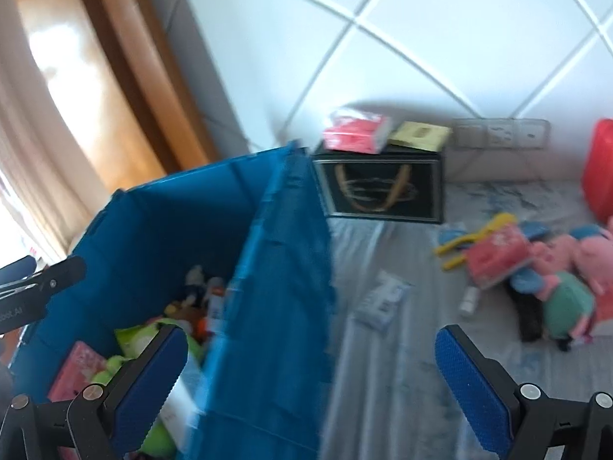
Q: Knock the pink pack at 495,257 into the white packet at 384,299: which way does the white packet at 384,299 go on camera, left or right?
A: left
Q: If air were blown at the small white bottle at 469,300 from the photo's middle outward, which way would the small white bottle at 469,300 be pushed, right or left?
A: right
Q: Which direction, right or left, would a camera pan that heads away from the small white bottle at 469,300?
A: left
